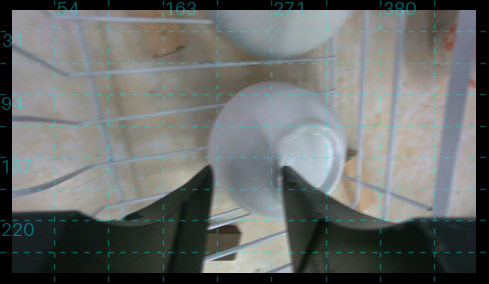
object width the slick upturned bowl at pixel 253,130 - 9.6 centimeters.
